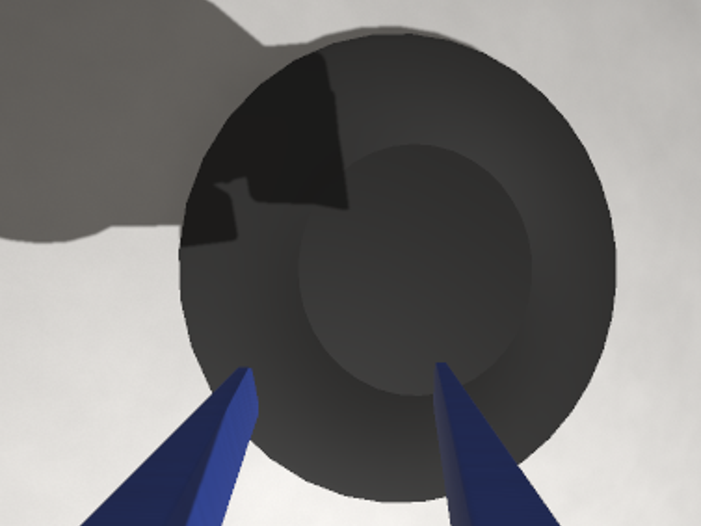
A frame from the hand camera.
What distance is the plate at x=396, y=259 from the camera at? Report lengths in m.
From the lens, the plate at x=396, y=259 is about 0.196 m away.
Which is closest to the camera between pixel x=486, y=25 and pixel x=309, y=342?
Comparing how far pixel x=486, y=25 and pixel x=309, y=342 are from the camera, the nearer is pixel x=309, y=342.
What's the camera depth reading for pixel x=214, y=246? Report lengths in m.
Pixel x=214, y=246 has a depth from the camera of 0.171 m.
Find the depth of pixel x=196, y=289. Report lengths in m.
The image puts pixel x=196, y=289 at a depth of 0.167 m.
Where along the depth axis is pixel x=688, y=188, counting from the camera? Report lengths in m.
From the viewpoint of this photo, pixel x=688, y=188 is 0.241 m away.
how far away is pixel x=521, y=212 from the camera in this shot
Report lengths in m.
Judging by eye, pixel x=521, y=212 is 0.210 m from the camera.
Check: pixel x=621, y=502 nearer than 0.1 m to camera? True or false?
false
